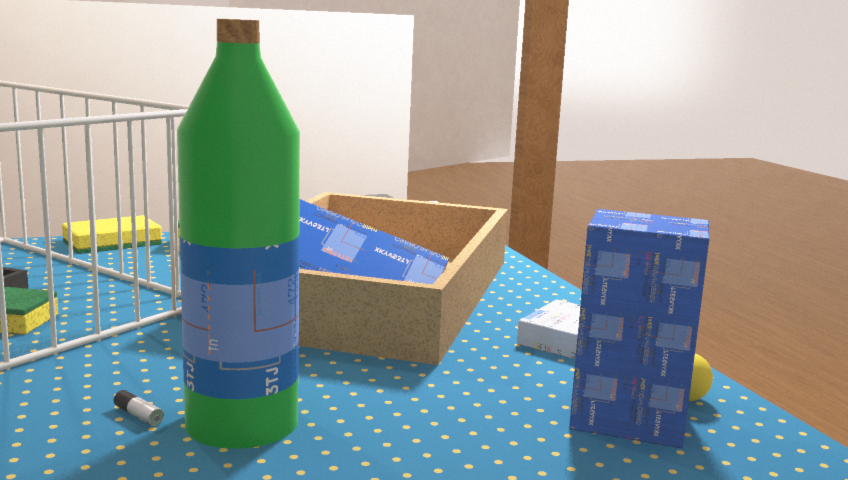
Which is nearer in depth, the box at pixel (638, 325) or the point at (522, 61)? the box at pixel (638, 325)
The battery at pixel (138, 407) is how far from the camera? 68.6 cm
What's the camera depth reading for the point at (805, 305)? 323.2 cm
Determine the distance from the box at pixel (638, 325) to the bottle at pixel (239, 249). 30.6 cm
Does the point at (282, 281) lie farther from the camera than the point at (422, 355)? nope
